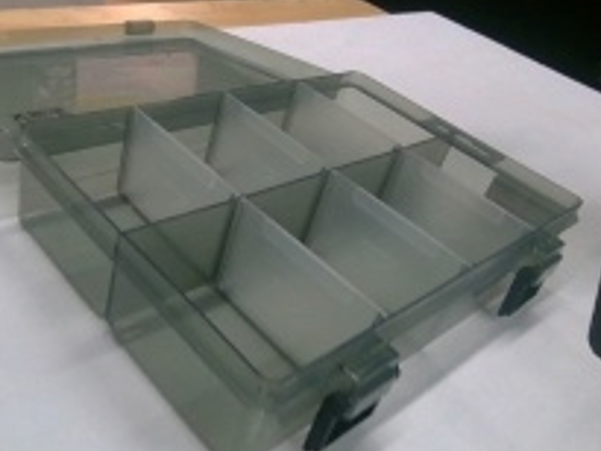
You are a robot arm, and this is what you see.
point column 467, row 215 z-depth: 10.6 inches.
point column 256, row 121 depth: 10.5 inches.
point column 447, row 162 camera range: 12.6 inches.
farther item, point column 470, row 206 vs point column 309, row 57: Point column 309, row 57.
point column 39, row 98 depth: 11.8 inches.
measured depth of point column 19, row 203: 9.3 inches.
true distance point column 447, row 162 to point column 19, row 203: 7.8 inches.
